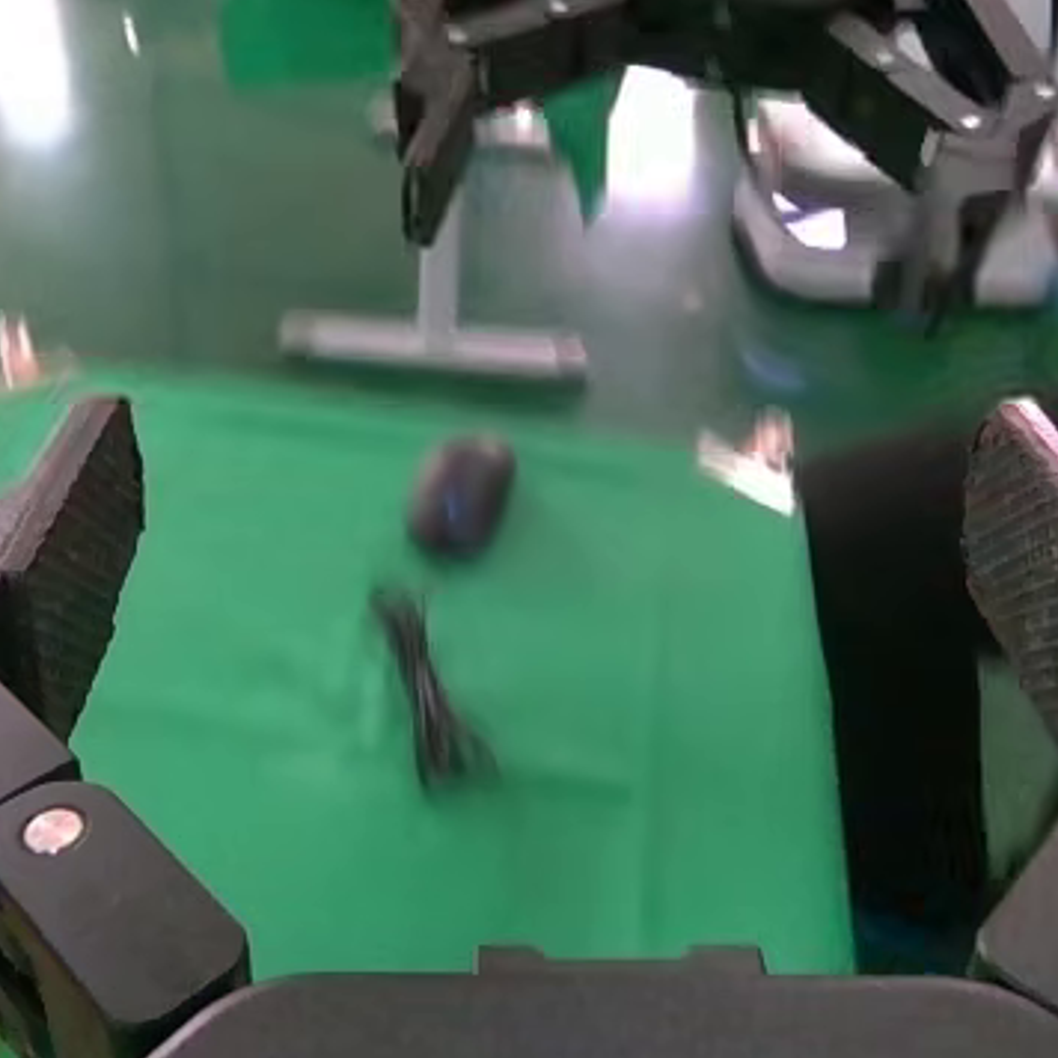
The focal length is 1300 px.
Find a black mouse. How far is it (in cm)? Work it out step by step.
Location: (468, 476)
Endpoints: (440, 557), (480, 439)
Size in the image = √((480 - 440)² + (557 - 439)²) = 125 px
Physical size ≈ 7.4 cm
Depth = focal length × physical size / size in the image = 1300 × 7.4 / 125 = 77.0 cm
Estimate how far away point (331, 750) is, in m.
0.640
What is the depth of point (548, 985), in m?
0.073
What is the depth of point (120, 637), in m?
0.687
